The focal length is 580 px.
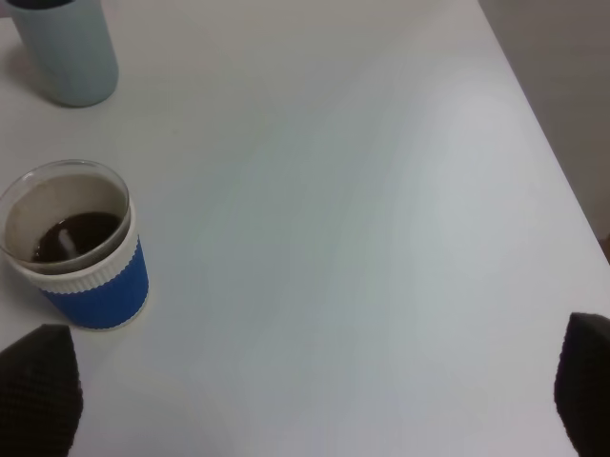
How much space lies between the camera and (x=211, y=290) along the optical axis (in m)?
0.397

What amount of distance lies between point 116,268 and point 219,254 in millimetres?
101

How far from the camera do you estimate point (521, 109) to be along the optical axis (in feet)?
1.797

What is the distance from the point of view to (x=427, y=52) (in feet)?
1.951

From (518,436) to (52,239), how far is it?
29.6cm

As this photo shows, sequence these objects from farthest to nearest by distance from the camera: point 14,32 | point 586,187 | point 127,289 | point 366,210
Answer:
point 586,187 → point 14,32 → point 366,210 → point 127,289

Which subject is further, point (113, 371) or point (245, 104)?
point (245, 104)

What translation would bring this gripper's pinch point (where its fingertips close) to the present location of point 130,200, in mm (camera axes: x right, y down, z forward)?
(-102, -46, 206)

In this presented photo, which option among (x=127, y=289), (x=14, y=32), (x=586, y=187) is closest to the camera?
(x=127, y=289)

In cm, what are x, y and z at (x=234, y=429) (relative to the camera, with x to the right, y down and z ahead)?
(-4.2, 11.6, 33.9)

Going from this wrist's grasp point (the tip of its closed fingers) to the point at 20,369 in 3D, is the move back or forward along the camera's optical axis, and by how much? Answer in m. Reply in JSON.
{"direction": "back", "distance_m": 0.024}

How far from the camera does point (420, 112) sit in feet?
1.752

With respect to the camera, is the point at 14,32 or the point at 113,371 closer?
the point at 113,371

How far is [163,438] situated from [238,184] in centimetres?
20.3

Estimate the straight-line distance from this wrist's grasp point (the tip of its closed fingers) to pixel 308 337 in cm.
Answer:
26.3

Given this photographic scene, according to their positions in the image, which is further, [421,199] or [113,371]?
[421,199]

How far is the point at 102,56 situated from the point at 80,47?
25 mm

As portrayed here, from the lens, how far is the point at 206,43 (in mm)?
575

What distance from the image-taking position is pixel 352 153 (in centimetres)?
49.3

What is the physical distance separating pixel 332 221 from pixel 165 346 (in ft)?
0.508

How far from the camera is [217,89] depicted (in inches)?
20.94

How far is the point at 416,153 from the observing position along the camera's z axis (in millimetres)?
499

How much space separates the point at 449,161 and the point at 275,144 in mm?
148

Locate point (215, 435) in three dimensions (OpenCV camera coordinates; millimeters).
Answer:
(-52, 119, 336)

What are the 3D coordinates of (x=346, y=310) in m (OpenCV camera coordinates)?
(0.027, 0.056, 0.395)

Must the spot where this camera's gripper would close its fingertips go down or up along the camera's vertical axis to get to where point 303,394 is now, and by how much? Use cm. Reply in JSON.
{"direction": "down", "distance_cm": 7.1}

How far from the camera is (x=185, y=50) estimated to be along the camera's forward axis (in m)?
0.565
